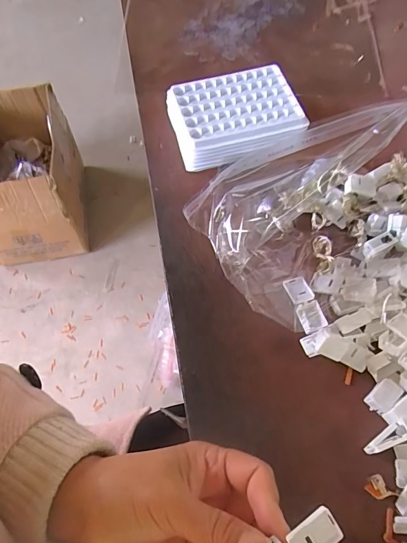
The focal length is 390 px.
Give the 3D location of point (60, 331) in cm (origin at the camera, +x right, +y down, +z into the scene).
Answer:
(-40.4, 17.1, 110.4)

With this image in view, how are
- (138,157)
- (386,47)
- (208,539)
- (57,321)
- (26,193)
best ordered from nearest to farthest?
(208,539) < (386,47) < (26,193) < (57,321) < (138,157)

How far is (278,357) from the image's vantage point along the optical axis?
0.33m

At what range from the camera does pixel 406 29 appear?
550mm

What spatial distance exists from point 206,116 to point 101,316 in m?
0.82

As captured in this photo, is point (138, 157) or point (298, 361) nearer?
point (298, 361)

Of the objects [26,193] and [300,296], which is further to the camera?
[26,193]

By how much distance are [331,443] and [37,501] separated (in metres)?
0.21

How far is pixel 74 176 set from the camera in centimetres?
110.3

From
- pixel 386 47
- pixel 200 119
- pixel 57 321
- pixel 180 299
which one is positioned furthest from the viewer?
pixel 57 321

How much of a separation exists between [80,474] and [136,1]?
2.027 feet

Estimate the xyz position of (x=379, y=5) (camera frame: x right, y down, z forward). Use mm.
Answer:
(244, -366, 576)

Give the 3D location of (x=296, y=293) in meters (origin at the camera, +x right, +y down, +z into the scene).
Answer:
(0.084, 0.021, 0.352)

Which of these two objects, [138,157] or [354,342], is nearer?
[354,342]

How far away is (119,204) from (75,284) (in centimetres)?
37.8

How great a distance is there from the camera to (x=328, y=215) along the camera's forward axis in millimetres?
386

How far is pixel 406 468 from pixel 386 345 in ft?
0.30

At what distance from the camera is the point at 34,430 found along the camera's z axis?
26.0 cm

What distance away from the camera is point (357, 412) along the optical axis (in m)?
0.30

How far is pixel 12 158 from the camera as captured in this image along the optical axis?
123.0 cm

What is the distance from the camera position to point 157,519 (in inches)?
7.91

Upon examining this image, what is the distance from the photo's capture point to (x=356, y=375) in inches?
12.58

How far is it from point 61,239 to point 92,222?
1.012 ft
